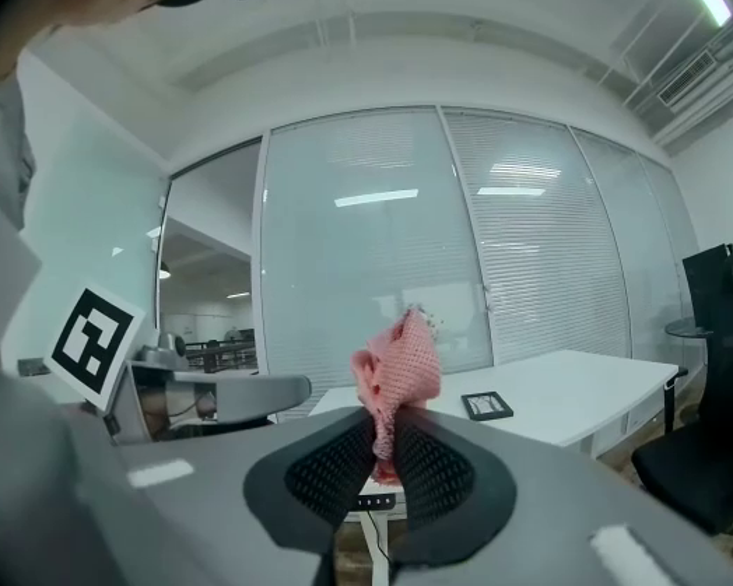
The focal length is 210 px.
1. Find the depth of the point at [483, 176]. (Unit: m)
approximately 0.968 meters
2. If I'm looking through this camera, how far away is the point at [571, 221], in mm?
approximately 872 millimeters
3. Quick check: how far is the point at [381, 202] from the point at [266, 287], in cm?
approximately 70.5 centimeters
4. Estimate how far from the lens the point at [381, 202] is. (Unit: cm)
approximately 100.7 centimeters
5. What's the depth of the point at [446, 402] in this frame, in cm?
approximately 56.1 centimeters
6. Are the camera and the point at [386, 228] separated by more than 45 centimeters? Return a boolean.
true
